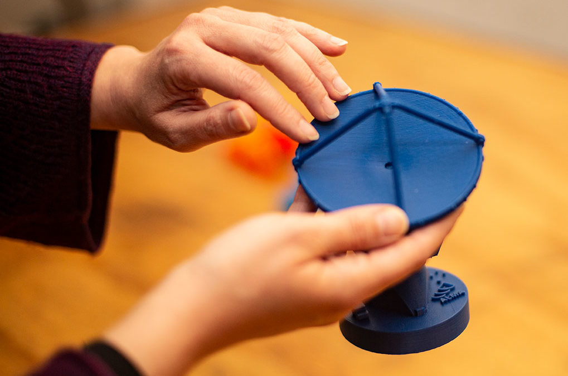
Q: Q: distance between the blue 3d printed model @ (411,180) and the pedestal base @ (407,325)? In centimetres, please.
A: 8.3 cm
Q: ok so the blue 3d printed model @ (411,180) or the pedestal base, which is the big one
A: the blue 3d printed model
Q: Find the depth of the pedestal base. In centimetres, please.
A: 49.9 cm
